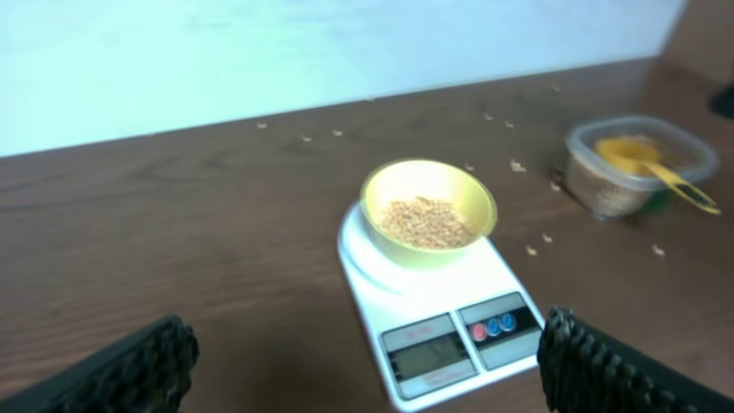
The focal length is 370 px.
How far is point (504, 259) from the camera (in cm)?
40.1
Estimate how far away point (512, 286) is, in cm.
35.2
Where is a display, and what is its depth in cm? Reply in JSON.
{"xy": [419, 359], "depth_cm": 29.9}
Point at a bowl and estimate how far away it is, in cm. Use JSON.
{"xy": [408, 178], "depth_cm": 38.6}
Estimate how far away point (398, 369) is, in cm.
29.3
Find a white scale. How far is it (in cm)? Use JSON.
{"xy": [452, 319], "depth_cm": 32.4}
